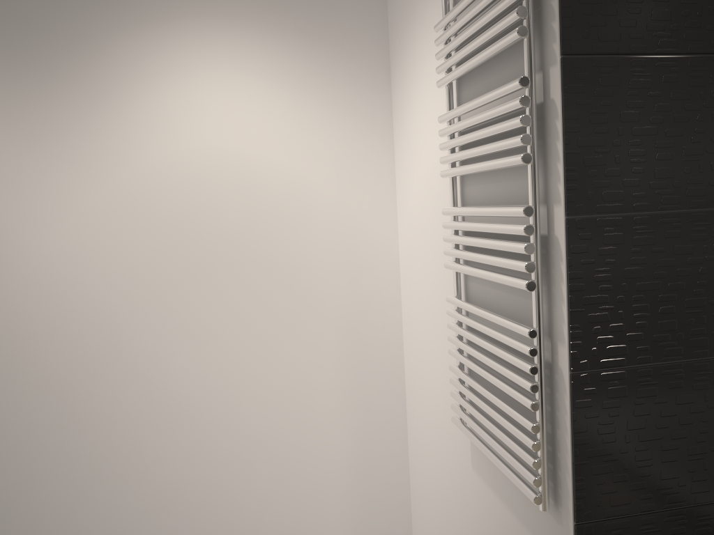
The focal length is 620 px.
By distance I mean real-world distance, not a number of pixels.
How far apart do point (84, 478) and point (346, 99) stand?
159cm

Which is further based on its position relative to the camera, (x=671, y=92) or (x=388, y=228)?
(x=388, y=228)

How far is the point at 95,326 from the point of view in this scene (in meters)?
2.09

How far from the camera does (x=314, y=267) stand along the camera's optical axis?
221cm

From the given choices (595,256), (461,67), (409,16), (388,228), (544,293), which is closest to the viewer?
(595,256)

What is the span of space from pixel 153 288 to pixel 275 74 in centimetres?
85

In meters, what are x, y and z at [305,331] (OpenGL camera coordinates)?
(-0.18, -0.30, -2.22)

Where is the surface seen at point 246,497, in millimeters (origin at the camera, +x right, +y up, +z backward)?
(-396, -895, -2213)

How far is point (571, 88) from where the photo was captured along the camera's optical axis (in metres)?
1.07

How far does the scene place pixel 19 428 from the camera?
2.06 m

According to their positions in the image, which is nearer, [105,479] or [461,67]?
[461,67]

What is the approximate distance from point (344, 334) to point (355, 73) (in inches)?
37.0

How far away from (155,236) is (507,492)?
138cm

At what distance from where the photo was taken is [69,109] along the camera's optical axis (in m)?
2.03

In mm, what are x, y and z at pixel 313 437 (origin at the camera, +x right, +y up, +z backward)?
(-158, -690, -2245)

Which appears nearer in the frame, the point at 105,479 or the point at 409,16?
the point at 409,16

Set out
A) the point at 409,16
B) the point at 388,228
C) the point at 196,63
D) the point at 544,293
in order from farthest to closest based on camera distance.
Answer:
the point at 388,228, the point at 196,63, the point at 409,16, the point at 544,293

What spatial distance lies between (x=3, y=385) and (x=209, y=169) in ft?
3.23

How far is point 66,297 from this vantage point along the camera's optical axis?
206 cm

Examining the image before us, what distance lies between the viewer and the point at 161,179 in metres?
2.10

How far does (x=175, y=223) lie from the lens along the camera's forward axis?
6.94 ft

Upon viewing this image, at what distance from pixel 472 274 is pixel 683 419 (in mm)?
502

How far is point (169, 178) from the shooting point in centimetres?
210
